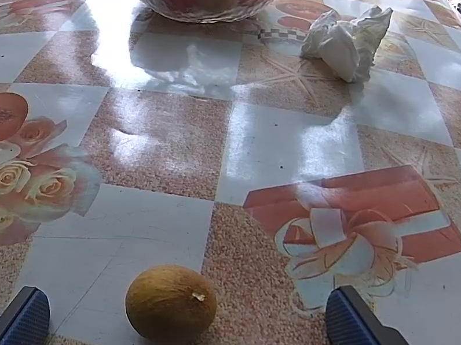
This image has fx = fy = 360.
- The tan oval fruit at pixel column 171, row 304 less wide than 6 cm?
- Yep.
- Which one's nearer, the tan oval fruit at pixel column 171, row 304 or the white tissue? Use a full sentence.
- Between the tan oval fruit at pixel column 171, row 304 and the white tissue, the lens is nearest to the tan oval fruit.
